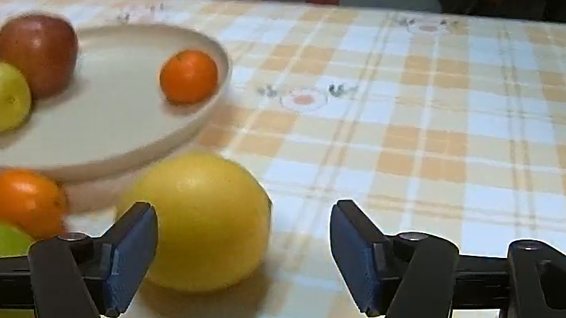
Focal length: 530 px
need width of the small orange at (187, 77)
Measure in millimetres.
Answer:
around 38 mm
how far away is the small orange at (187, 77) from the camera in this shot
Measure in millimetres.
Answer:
around 335 mm
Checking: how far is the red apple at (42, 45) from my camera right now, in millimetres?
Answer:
around 344 mm
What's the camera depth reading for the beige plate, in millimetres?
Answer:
around 335 mm
